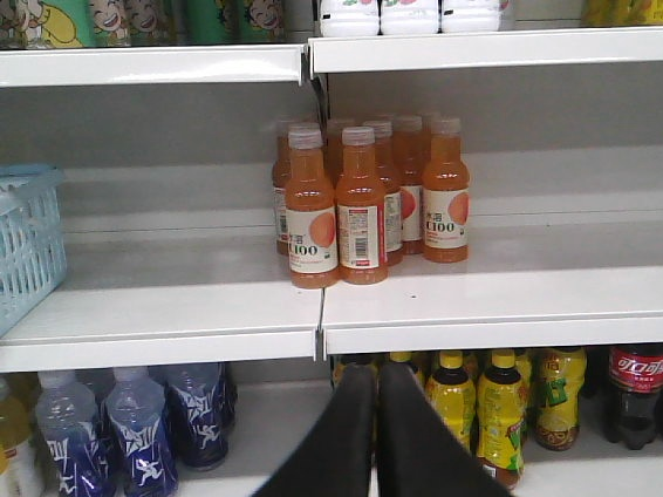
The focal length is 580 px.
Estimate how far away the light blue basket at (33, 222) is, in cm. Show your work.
Real size ≈ 18.5 cm
Opposite edges: (33, 165), (33, 306)
Apparent size = 306 − 165 = 141 px
Depth = focal length × real size ÷ apparent size = 580 × 18.5 ÷ 141 = 76.1 cm
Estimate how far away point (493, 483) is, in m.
0.075
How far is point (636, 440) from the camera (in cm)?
87.1
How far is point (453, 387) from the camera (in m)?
0.759
